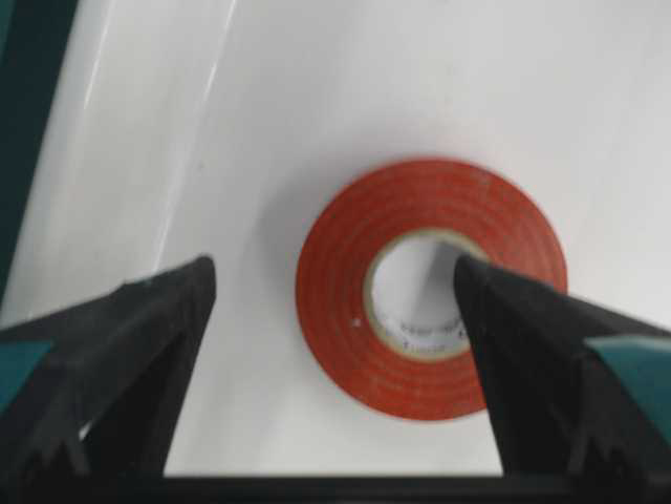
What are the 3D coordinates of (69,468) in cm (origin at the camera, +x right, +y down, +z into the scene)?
(-3.6, 2.9, 8.9)

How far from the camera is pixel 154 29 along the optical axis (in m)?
0.17

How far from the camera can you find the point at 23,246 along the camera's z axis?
0.581 ft

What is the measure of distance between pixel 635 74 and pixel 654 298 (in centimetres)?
6.7

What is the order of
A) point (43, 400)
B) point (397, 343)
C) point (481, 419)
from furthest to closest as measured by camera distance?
point (481, 419)
point (397, 343)
point (43, 400)

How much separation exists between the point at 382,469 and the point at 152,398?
0.10 m

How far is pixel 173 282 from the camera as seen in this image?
0.14 metres

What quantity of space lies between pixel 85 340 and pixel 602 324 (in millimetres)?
84

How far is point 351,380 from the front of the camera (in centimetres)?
18.7

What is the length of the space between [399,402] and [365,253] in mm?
44

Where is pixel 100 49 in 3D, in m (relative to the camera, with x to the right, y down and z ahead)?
(-0.057, -0.049, 0.162)

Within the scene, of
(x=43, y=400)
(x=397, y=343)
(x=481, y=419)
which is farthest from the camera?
(x=481, y=419)

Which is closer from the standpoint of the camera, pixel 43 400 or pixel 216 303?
pixel 43 400

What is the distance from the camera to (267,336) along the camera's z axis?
20.7cm

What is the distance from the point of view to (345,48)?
0.631 ft

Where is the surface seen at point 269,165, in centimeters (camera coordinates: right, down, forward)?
(-1.9, -2.5, 19.8)

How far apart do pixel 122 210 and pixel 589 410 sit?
14.0 cm

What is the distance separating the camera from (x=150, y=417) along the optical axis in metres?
0.13

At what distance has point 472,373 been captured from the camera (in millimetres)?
185

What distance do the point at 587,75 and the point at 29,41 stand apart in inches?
6.50

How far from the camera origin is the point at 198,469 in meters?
0.22

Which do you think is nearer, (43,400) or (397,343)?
(43,400)

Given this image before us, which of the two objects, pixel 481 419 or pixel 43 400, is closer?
pixel 43 400
